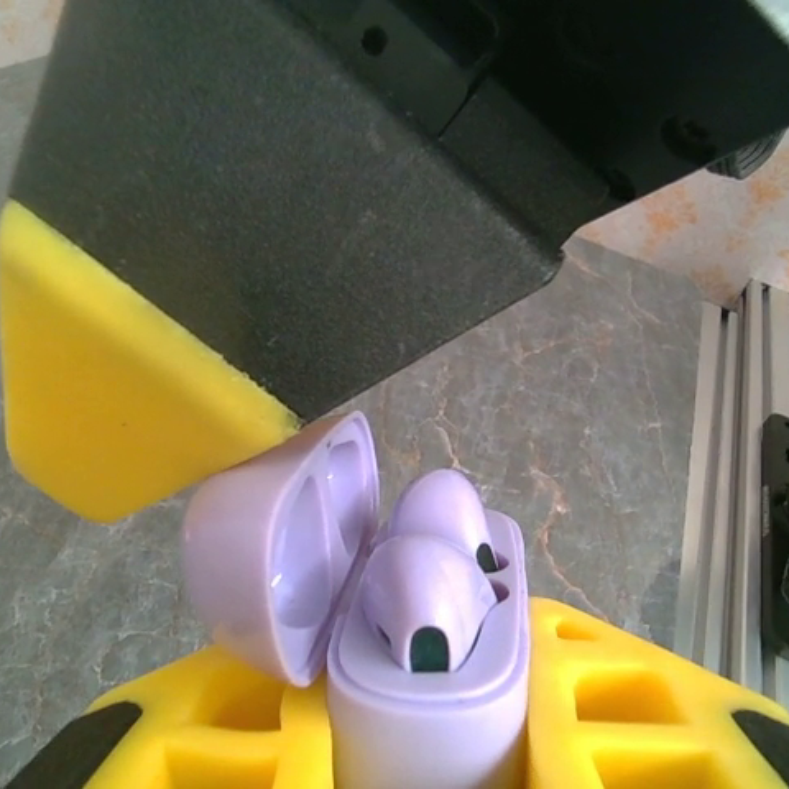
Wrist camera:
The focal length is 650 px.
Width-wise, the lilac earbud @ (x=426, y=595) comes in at 1.3cm.
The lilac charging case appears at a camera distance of 6.2cm.
